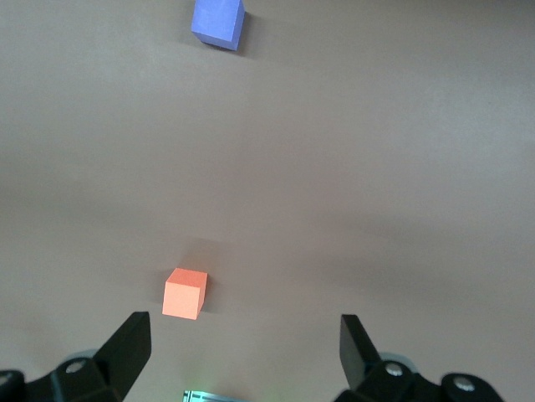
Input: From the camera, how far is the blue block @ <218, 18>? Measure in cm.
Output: Roughly 44.7cm.
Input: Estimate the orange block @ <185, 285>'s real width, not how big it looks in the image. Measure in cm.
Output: I'd say 6.7cm.
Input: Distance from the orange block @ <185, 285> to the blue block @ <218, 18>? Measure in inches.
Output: Approximately 16.5in.
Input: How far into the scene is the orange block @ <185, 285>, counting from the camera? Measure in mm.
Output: 555mm.
